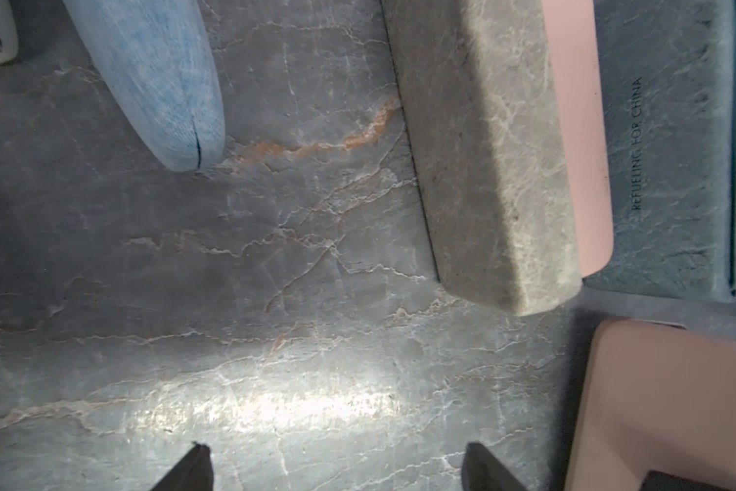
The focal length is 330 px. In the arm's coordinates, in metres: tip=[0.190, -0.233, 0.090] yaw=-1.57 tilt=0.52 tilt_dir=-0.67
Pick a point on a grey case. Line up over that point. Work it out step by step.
Grey case: pixel (676, 38)
Spot straight below the gripper: (279, 371)
Error right in the image ≈ 0.192 m
Error up in the image ≈ 0.156 m
Image right, in the arm's axes = (cos(yaw), sin(yaw)) = (cos(-1.57), sin(-1.57)) = (0.001, -1.000)
Image up, in the arm's axes = (-sin(yaw), cos(yaw)) = (1.000, 0.001)
Move = error right × image right + error up × image up = 0.192 × (0.001, -1.000) + 0.156 × (1.000, 0.001) = (0.156, -0.192) m
Target = tip + move = (0.190, -0.233) + (0.156, -0.192) = (0.346, -0.425) m
Length of the move = √(0.156² + (-0.192)²) = 0.247 m
Lined up already (within 0.02 m)? 0.247 ≥ 0.02, so no
